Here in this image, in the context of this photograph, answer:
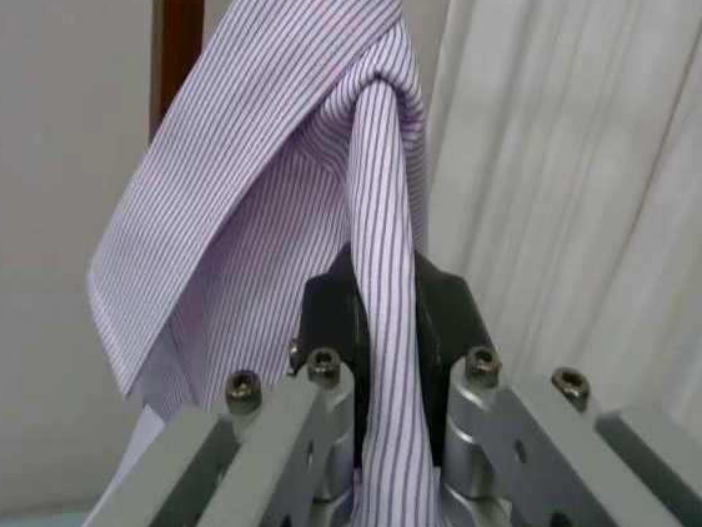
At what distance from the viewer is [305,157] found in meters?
0.14

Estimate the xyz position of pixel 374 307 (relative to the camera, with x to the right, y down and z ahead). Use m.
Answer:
(0.006, 0.009, 0.108)

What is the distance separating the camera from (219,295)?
15.9cm

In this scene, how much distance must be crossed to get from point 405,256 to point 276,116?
0.179ft

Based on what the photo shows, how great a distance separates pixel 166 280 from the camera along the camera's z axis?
0.473 feet

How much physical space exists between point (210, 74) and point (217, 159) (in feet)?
0.07

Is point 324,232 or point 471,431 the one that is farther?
point 324,232

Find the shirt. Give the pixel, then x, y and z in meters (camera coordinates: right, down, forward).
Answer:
[294,199], at (-0.021, -0.017, 0.148)

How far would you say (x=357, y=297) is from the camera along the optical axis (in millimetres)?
111

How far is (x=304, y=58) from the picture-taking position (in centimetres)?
12.7

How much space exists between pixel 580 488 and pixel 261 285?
11.9 cm

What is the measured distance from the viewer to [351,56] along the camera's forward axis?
0.13 meters

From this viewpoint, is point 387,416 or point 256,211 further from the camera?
point 256,211

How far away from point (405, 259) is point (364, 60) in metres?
0.05

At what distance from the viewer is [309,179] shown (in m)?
0.15

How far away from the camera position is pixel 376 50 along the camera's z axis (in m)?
0.13

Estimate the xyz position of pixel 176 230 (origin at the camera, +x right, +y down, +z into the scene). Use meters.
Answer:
(-0.062, -0.009, 0.142)
